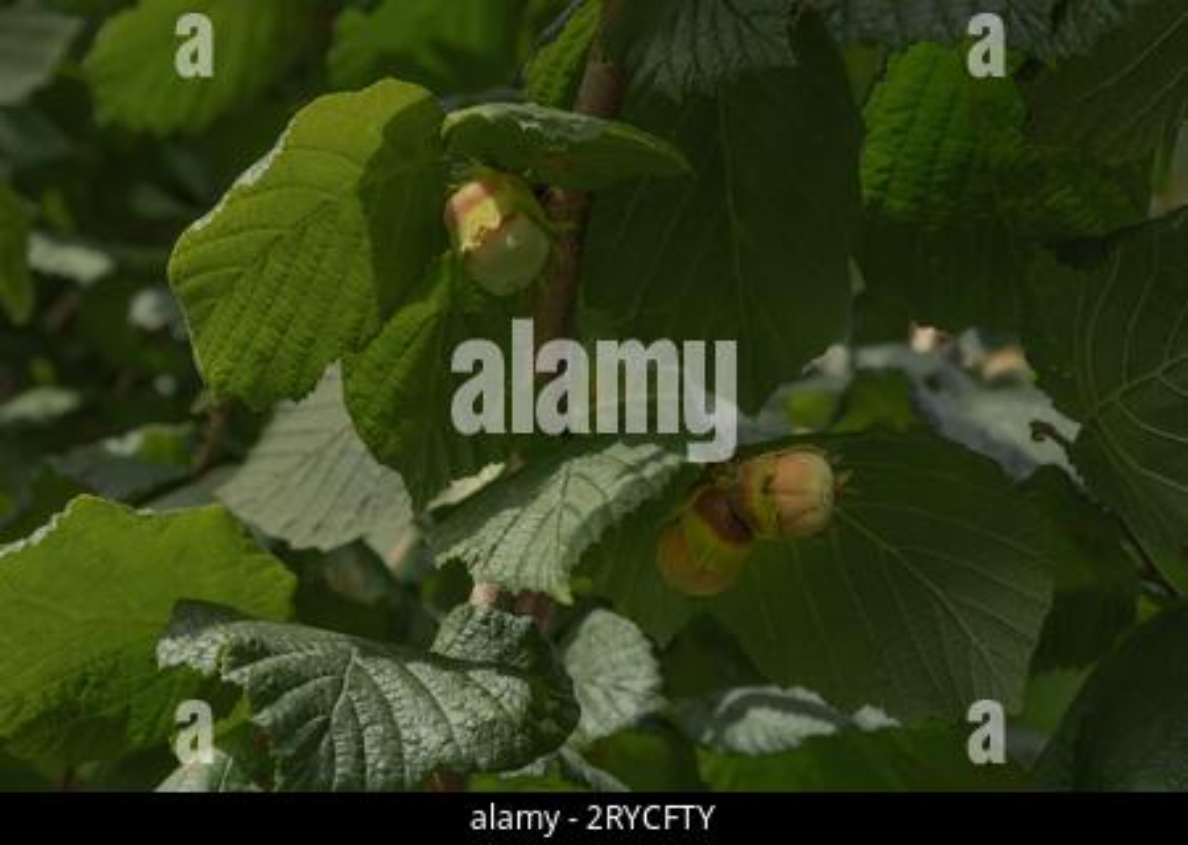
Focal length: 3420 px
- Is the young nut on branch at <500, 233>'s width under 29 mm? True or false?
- true
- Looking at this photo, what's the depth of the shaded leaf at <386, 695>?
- 623 mm from the camera.
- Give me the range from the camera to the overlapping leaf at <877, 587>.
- The camera is 700 mm from the overlapping leaf at <877, 587>.
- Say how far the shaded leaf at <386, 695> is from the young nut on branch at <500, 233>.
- Approximately 92 mm.
